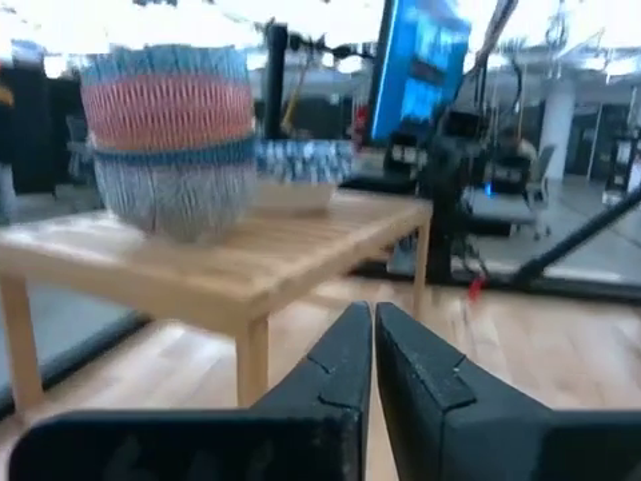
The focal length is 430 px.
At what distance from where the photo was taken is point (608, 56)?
3.87 m

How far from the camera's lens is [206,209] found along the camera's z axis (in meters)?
0.31

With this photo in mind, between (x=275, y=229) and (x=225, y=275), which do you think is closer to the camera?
(x=225, y=275)

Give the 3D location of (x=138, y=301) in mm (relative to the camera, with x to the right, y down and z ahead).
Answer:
(-111, 37, 267)

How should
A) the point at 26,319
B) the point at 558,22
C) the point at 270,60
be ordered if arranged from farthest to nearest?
the point at 558,22
the point at 270,60
the point at 26,319

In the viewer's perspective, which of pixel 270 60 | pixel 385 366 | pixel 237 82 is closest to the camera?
pixel 385 366

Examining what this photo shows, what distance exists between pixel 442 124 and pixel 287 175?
30.8 cm

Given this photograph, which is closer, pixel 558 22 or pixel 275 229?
pixel 275 229

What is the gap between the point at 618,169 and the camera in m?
4.04

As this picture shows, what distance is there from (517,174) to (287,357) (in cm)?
37.3

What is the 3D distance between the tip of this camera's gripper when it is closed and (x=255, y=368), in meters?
0.15

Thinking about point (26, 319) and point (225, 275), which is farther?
point (26, 319)

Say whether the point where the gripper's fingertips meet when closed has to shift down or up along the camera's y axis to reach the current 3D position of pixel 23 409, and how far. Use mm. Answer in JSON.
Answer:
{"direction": "down", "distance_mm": 127}

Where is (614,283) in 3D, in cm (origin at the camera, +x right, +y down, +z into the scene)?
(50.6, 7.5, 72.2)

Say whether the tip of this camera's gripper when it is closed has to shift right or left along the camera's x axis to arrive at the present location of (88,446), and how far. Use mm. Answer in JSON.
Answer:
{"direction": "left", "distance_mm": 32}

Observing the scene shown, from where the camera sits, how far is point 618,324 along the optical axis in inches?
23.85

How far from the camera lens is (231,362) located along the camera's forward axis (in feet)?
1.57

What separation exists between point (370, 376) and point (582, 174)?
4.91 meters

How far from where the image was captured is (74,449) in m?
0.04

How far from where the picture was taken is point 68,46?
429.3cm

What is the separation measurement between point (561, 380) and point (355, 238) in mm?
295

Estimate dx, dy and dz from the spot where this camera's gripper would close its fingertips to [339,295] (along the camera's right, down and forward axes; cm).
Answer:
(1.7, 6.7, 57.3)

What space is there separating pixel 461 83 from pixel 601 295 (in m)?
0.92

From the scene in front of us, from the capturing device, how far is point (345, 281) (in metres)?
0.74

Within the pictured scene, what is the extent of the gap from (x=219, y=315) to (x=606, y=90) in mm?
4841

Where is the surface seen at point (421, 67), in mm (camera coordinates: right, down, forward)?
(273, -468, 1164)

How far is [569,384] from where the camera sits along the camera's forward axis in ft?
1.48
